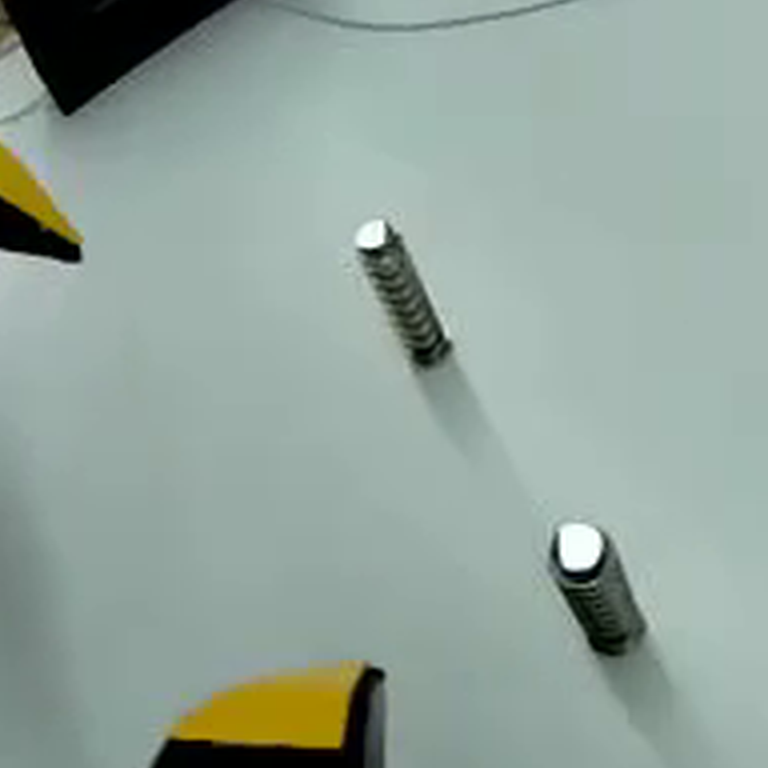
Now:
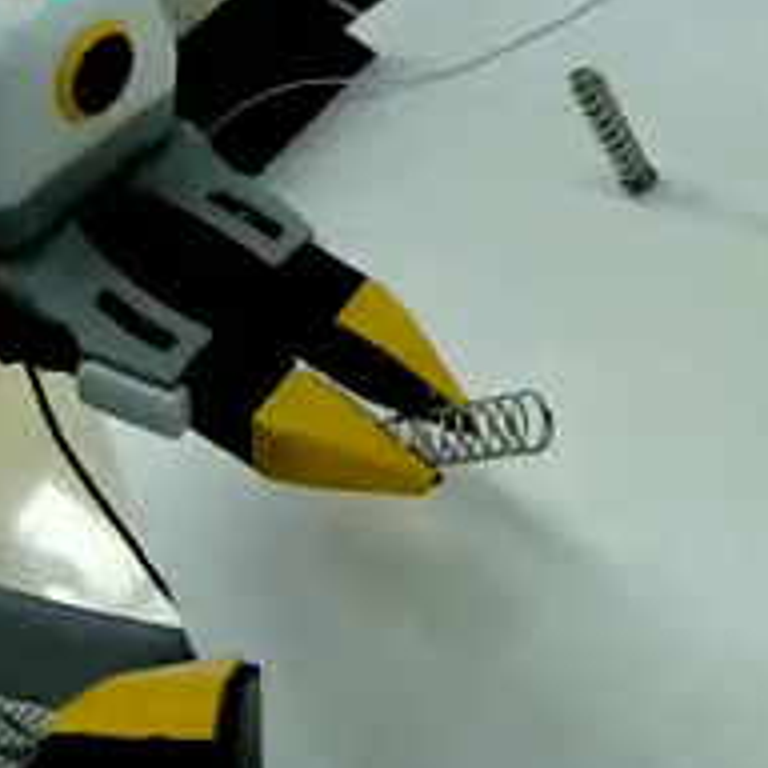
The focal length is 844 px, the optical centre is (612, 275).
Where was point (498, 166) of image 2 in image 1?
[327, 213]
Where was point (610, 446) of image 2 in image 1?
hidden
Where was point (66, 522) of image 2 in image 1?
out of view
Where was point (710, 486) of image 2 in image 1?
out of view
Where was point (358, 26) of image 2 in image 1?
out of view
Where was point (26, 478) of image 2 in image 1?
out of view
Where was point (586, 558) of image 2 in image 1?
out of view
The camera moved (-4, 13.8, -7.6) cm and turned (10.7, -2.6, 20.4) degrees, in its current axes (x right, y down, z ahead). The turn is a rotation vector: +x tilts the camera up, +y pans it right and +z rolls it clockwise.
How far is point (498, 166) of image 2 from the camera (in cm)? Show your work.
In image 1: (327, 213)
Lens distortion: too large to triangulate
Estimated depth ~ 43.3 cm
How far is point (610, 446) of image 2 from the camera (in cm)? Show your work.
In image 1: hidden, so can't triangulate
Estimated depth ~ 26.0 cm
